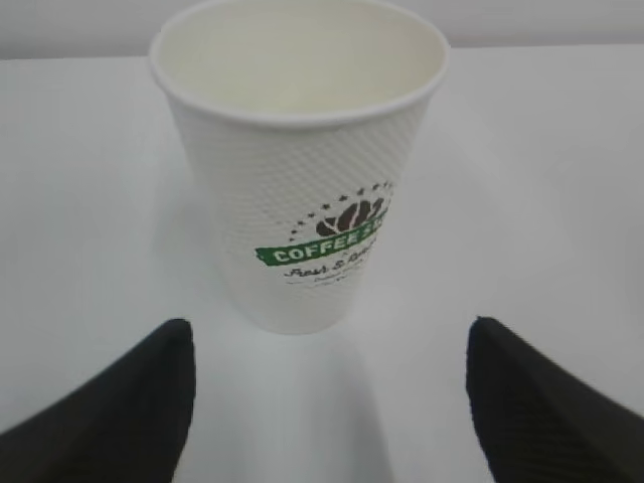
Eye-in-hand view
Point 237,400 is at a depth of 0.193 m.
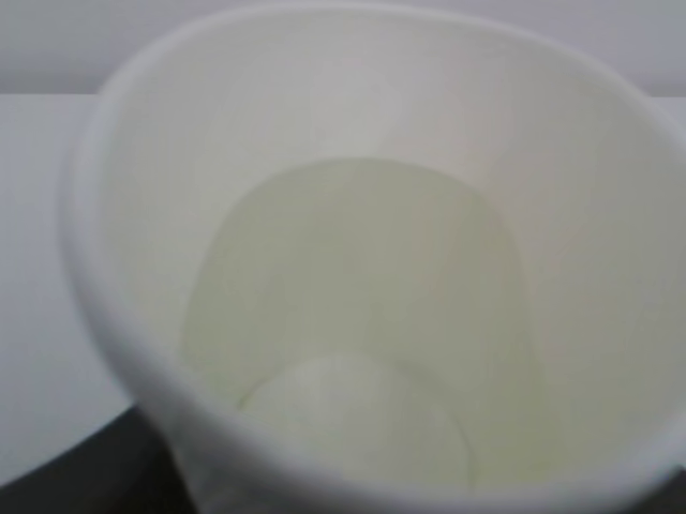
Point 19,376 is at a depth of 0.179 m.
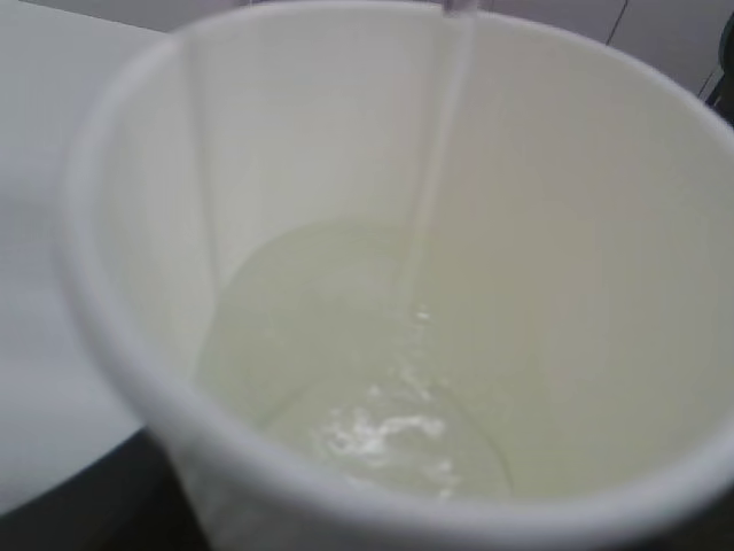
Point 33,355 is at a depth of 0.227 m.
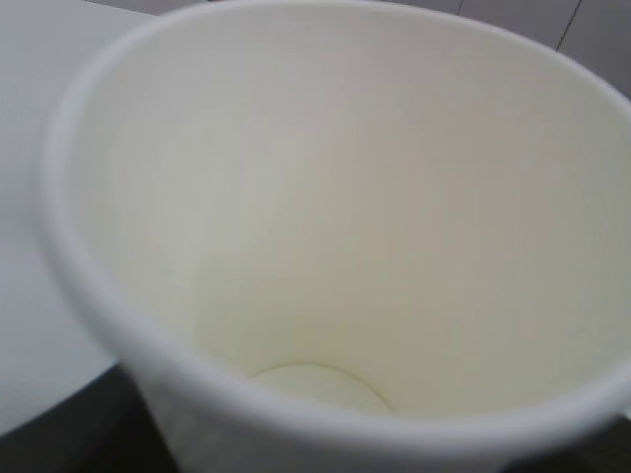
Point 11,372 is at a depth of 0.200 m.
